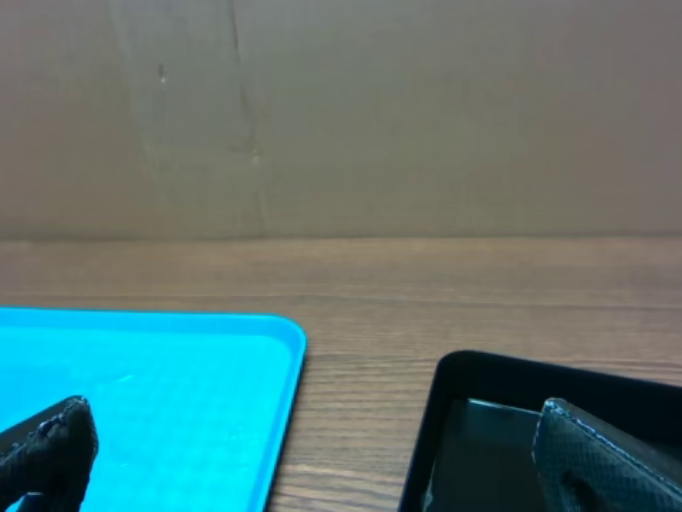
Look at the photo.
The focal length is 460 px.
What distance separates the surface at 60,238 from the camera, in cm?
68.7

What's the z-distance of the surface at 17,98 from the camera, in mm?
590

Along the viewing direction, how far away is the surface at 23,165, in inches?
25.1

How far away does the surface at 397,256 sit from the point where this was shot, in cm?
58.0

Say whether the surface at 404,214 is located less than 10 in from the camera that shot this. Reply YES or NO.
NO.

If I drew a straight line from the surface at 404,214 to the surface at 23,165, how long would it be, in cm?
54.9

